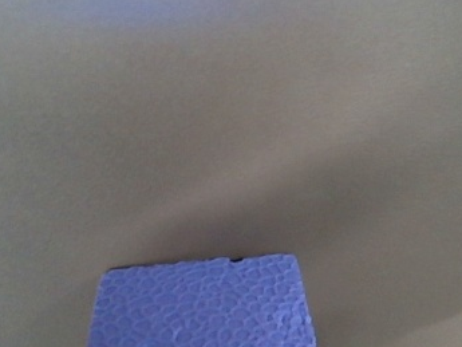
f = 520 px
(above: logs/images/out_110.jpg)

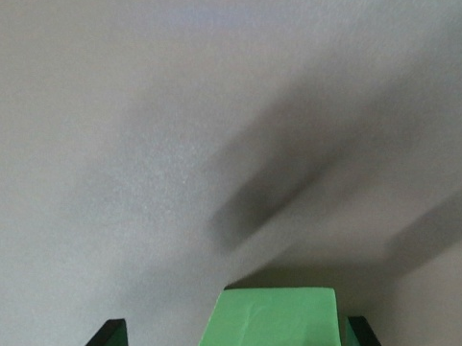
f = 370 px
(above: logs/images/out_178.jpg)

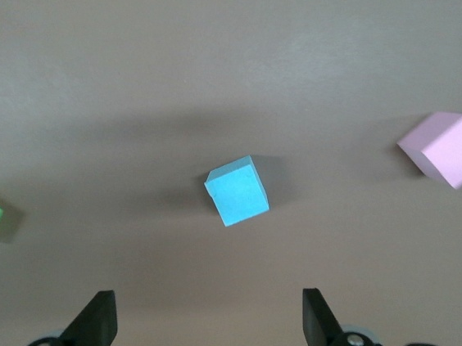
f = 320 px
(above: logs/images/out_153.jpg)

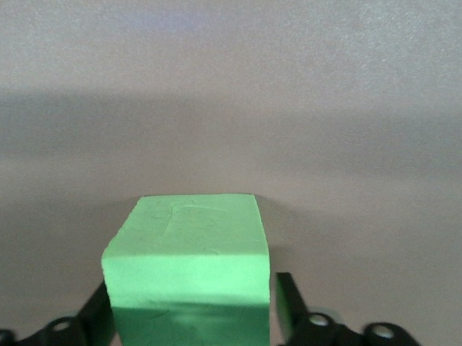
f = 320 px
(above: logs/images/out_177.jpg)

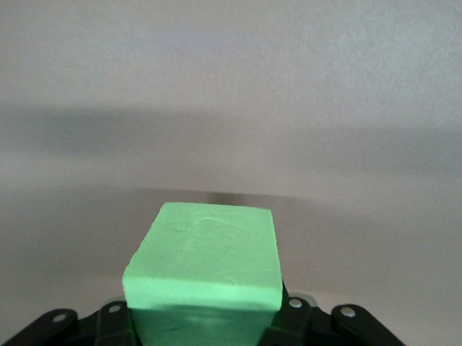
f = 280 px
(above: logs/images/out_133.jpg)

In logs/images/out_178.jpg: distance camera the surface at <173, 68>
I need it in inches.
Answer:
around 6.4 in
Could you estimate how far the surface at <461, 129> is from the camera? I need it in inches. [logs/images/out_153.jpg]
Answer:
around 13.5 in
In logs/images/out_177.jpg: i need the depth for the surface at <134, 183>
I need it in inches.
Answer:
around 6.6 in
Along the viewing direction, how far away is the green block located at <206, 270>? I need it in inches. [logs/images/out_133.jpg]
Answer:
around 4.3 in
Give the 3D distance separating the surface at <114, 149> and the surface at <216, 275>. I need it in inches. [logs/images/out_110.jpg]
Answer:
around 1.8 in
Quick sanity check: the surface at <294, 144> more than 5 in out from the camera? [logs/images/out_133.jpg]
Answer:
yes
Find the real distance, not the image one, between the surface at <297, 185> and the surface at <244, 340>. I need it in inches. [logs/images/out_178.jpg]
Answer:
around 2.8 in
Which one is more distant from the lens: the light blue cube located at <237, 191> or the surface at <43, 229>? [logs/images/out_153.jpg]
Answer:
the surface at <43, 229>
